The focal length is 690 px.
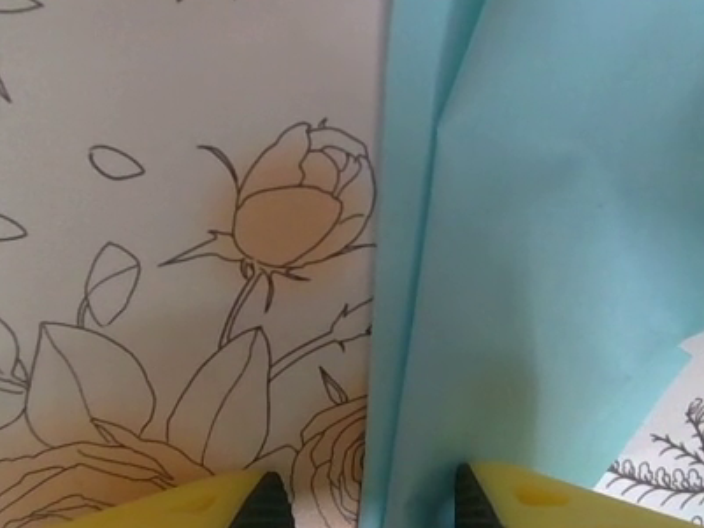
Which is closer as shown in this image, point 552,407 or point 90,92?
point 90,92

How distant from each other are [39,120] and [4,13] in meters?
0.01

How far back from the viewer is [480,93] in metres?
0.08

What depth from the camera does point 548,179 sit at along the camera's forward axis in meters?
0.09

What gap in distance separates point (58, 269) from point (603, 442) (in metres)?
0.08

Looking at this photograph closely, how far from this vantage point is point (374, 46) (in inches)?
3.14

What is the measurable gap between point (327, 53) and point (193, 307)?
0.03 metres

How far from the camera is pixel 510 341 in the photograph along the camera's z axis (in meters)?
0.09

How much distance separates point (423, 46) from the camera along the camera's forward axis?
3.16 inches

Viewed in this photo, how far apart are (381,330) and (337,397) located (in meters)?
0.01

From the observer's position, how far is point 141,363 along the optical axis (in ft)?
0.28

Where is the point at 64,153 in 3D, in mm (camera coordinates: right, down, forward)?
(-32, -12, 76)

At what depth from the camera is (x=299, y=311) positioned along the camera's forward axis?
0.284ft

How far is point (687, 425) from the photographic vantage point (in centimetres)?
10.3

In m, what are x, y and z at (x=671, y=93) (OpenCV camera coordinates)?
(0.041, -0.022, 0.087)

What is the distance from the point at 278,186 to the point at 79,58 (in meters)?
0.03

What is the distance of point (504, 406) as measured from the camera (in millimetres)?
96

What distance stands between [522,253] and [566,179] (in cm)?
1.1

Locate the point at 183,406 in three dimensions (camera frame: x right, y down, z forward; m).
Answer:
(-0.021, 0.018, 0.087)
